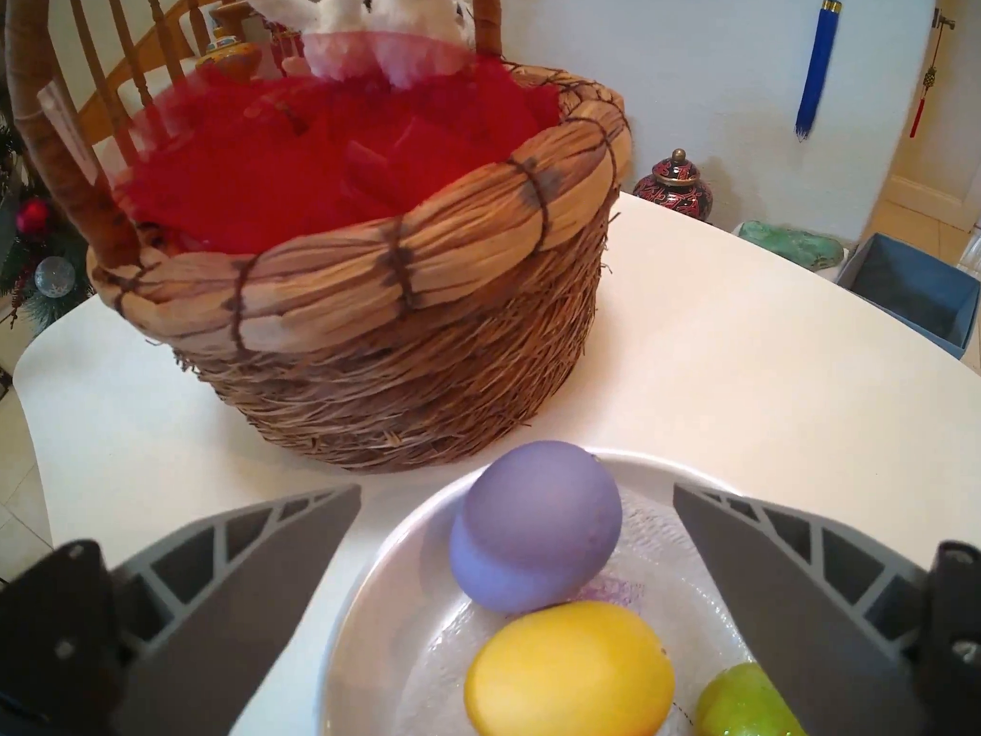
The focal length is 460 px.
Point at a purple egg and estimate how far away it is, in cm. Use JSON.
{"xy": [536, 525], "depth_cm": 11.2}
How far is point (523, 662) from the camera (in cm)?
10.8
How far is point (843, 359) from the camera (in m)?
0.240
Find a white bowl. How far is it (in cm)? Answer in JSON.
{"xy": [376, 590], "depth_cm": 12.2}
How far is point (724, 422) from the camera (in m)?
0.216
